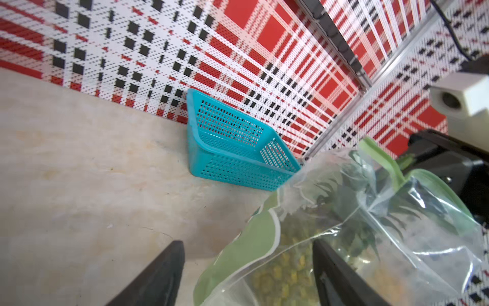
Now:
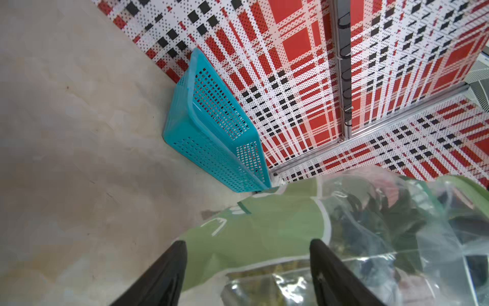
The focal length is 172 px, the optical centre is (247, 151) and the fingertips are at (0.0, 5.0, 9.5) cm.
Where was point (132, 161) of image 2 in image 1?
[173, 201]
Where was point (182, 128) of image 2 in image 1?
[201, 158]
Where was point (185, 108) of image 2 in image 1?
[195, 142]
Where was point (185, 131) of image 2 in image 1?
[204, 160]
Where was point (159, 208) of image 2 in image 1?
[206, 230]
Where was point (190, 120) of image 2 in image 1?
[203, 150]
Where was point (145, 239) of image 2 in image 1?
[203, 258]
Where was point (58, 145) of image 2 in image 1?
[118, 211]
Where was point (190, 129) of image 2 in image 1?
[207, 156]
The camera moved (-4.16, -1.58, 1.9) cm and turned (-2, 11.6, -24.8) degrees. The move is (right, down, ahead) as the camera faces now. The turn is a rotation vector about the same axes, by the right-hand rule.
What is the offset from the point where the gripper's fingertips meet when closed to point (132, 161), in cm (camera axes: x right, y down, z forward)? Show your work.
In image 1: (173, 201)
Lens distortion: small, but non-square pixels can throw off triangulation
Depth ~ 26.7 cm
Right of the camera ~ -17.9 cm
Down from the camera ~ 1.4 cm
From the fingertips = (right, down, depth) - fingertips = (-17.9, 1.4, 26.7) - (0.0, 5.0, 9.5) = (-17.9, -3.6, 17.2) cm
Is that point where the fingertips would close? no
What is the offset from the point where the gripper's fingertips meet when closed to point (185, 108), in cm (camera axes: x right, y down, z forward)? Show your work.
In image 1: (195, 142)
Lens distortion: small
Corrected for the turn = (195, 142) rotated by (2, -11.6, 24.8) degrees = (166, 104)
Disparity in x = 166 - 185 = -19 px
Pixels from centre = 166 - 247 = -81 px
Depth = (focal length * move right - pixels from centre * move ahead) / disparity = (172 * (-4.16) - (-81) * 1.9) / (-19) = (-715.52 - (-153.9)) / (-19) = -561.62 / (-19) = 29.6 cm
Right of the camera ~ -10.6 cm
Down from the camera ~ -6.9 cm
From the fingertips = (right, down, depth) - fingertips = (-10.6, -6.9, 29.6) - (0.0, 5.0, 9.5) = (-10.6, -11.9, 20.1) cm
Is that point where the fingertips would close? no
